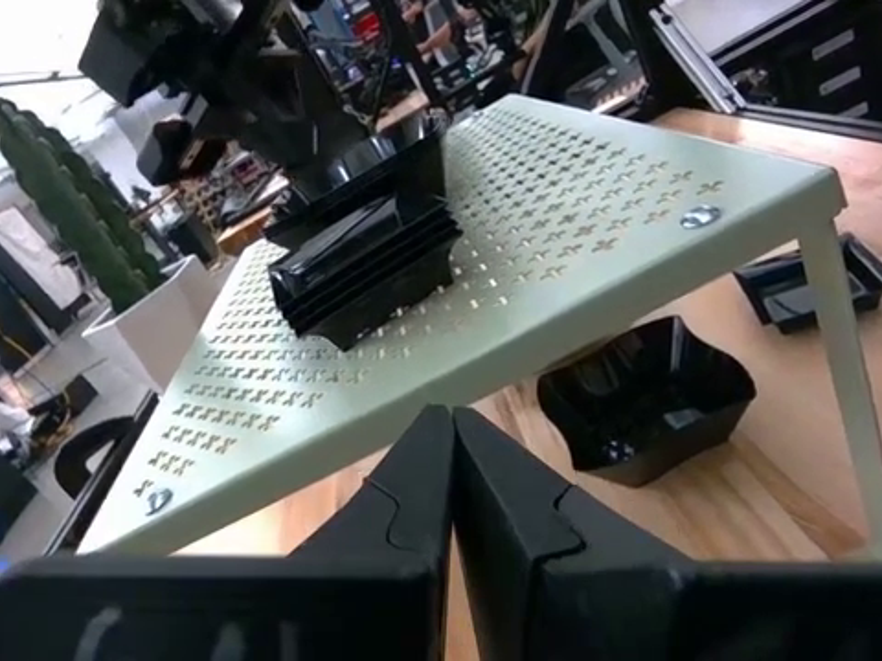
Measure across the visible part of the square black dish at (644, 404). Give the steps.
Real size: about 9.4 cm
Edge pixels: (568, 443), (732, 357)
Size in the image = sqrt((732 - 568)^2 + (443 - 357)^2) = 185 px
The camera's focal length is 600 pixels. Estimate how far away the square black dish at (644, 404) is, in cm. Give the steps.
Depth = focal length * real size / size in the image = 600 * 9.4 / 185 = 30.5 cm
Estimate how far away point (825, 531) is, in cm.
23.7
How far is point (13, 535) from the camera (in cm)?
333.3
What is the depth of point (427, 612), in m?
0.036
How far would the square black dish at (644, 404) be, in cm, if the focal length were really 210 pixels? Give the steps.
Depth = focal length * real size / size in the image = 210 * 9.4 / 185 = 10.7 cm
